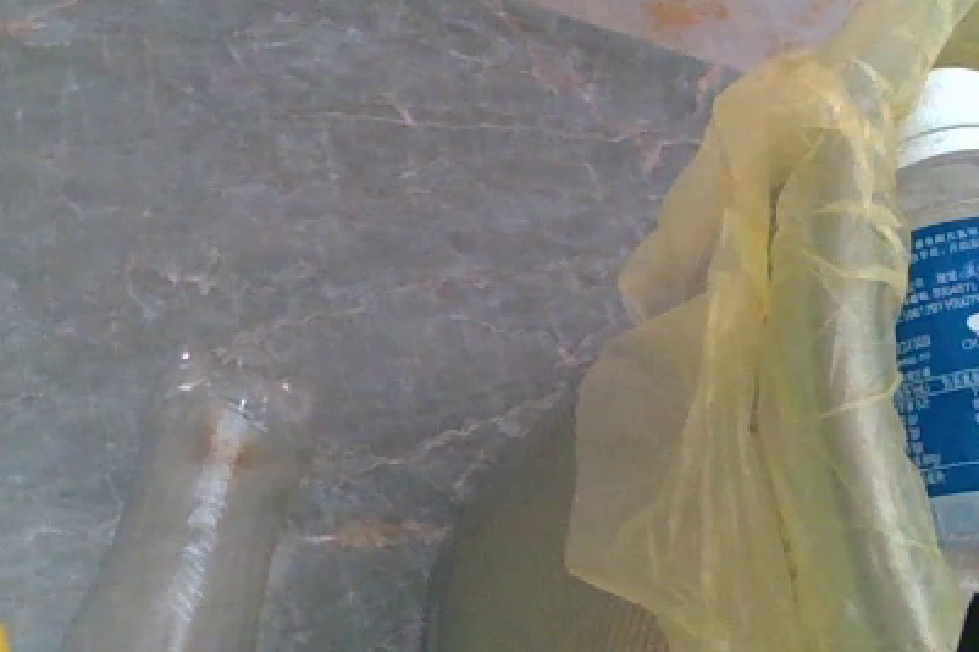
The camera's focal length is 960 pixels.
Query: Is advancing the gripper 200 millimeters enough to take its fingertips past the white cap at pixel (960, 113)?
a: Yes
b: No
Result: a
Query: Which way must the white cap at pixel (960, 113) move, left or right in the image, to line up with the gripper?
a: right
b: left
Result: b
Query: Should the gripper move down or up in the image to stay away from the white cap at pixel (960, 113)?
a: down
b: up
Result: a
